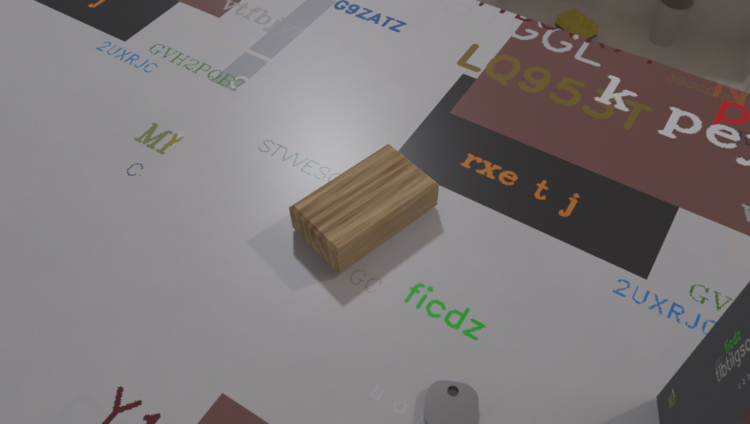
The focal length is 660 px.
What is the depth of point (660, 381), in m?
0.23
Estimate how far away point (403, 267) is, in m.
0.27
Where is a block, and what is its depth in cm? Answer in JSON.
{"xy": [363, 207], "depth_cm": 26.3}
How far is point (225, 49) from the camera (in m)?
0.35
